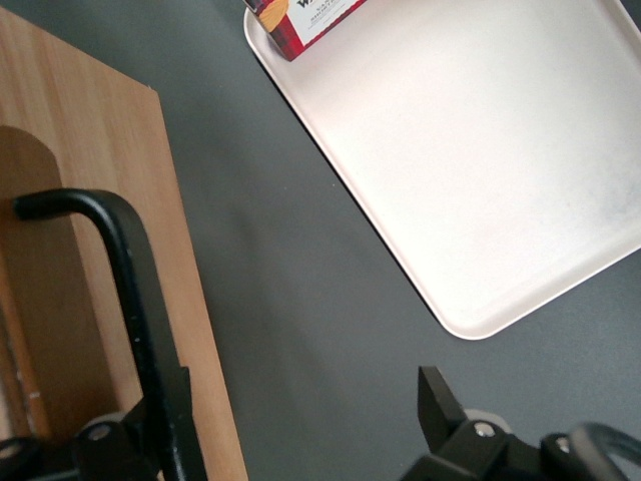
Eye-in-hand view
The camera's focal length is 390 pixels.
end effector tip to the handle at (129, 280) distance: 3.0 in
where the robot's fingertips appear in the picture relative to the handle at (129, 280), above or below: below
